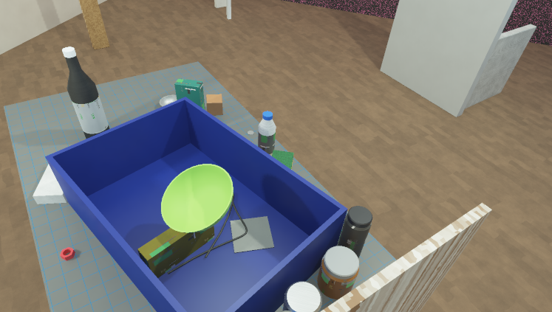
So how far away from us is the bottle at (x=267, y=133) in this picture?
1.097 meters
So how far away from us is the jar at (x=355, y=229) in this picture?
0.803 meters
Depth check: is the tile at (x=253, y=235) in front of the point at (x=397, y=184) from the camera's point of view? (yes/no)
yes
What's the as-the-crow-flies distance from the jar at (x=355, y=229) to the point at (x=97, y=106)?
0.838 meters
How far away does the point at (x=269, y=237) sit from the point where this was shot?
0.930 meters
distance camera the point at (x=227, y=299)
0.802 meters
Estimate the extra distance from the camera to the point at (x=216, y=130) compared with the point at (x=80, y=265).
0.184 meters
